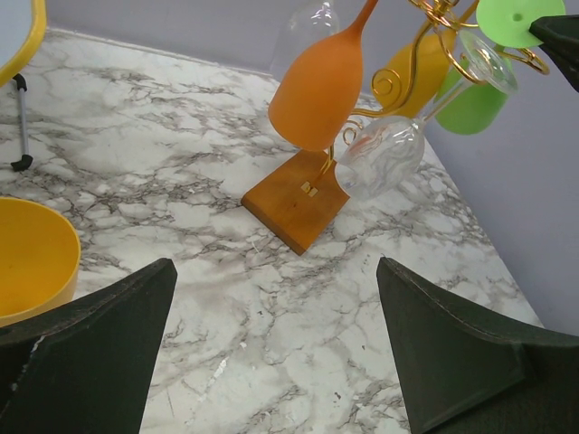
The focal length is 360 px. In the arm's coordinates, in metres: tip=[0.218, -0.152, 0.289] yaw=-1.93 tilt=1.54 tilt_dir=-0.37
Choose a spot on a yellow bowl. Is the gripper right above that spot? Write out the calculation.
Yellow bowl: pixel (39, 240)
Spot straight below the gripper: (163, 397)
Error right in the image ~ -0.125 m
Error up in the image ~ 0.067 m
Image right, in the arm's axes = (cos(yaw), sin(yaw)) = (cos(-1.93), sin(-1.93)) = (-0.352, -0.936)
Image up, in the arm's axes = (-sin(yaw), cos(yaw)) = (0.936, -0.352)
Move = error right * image right + error up * image up = -0.125 * (-0.352, -0.936) + 0.067 * (0.936, -0.352) = (0.107, 0.093) m
Goal = tip + move = (0.218, -0.152) + (0.107, 0.093) = (0.325, -0.059) m
Length of the move = sqrt(0.107**2 + 0.093**2) = 0.142 m
Lined up (within 0.02 m)? 0.142 >= 0.02, so no
